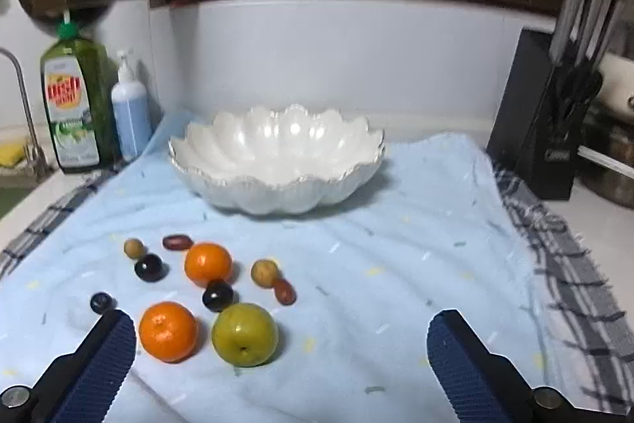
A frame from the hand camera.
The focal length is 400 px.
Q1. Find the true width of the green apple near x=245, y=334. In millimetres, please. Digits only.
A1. 49

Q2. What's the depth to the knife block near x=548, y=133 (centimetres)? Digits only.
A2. 45.6

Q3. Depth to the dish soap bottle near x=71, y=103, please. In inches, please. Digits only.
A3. 22.0

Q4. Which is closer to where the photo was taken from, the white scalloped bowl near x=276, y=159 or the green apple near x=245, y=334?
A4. green apple

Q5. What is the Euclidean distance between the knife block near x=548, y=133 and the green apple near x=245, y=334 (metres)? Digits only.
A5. 0.467

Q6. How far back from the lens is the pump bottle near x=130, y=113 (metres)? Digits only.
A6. 0.606

